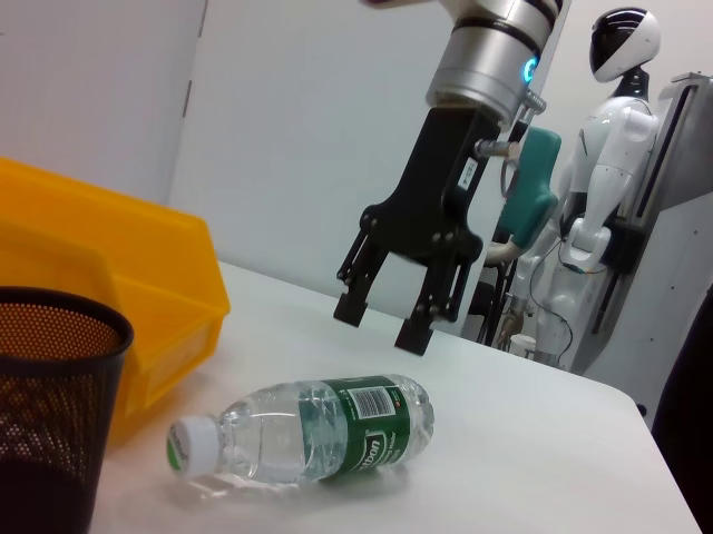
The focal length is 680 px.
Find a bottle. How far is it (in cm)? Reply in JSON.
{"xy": [298, 431], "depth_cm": 39.5}
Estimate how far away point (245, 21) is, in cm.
80.0
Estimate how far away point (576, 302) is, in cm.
177.7
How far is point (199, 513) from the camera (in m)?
0.368
